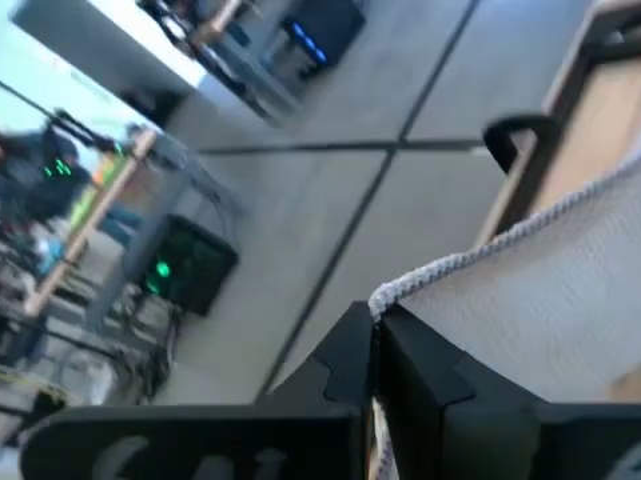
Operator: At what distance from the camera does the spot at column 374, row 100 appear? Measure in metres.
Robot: Around 2.588 metres
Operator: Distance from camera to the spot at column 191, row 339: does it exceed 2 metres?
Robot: Yes
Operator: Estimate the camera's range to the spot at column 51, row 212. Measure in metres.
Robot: Around 2.666 metres
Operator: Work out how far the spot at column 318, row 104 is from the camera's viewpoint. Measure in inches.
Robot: Around 122.5 inches
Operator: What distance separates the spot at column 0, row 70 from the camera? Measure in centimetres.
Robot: Around 344.5 centimetres
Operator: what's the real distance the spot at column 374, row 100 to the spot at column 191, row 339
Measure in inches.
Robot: Around 72.5 inches
